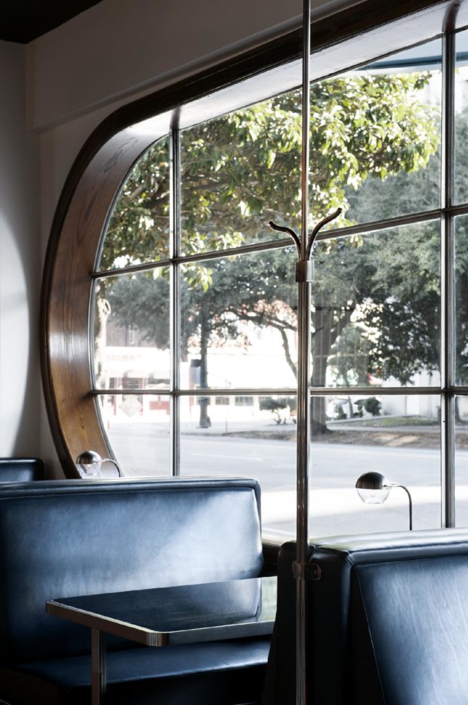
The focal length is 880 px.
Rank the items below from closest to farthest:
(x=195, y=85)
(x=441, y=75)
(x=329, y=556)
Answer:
1. (x=329, y=556)
2. (x=441, y=75)
3. (x=195, y=85)

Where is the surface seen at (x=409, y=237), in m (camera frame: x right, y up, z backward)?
(1.26, 0.83, -6.34)

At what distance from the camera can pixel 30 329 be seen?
556 cm

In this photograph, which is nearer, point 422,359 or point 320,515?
point 422,359

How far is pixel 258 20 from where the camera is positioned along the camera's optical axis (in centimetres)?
386

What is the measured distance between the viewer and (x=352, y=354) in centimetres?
566

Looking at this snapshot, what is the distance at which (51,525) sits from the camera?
128 inches

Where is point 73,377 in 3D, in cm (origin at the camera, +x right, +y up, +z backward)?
(-101, -16, -553)

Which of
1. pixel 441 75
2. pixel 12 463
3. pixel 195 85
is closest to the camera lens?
pixel 441 75

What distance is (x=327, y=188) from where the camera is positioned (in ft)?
19.3

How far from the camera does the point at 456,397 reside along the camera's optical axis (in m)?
3.22

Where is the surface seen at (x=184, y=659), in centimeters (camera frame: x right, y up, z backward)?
(-17, -107, -305)

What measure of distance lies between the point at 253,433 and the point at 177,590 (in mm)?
3084

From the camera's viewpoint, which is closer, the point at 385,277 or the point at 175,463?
the point at 175,463

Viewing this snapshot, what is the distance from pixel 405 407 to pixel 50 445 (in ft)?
7.53

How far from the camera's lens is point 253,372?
605cm

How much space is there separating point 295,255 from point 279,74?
196 cm

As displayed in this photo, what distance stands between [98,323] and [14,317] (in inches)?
24.3

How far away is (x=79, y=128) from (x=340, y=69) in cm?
199

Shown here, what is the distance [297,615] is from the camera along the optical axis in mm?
1759

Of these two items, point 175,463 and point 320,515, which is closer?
point 175,463

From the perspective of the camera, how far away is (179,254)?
16.0 ft

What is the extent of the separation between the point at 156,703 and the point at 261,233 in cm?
411
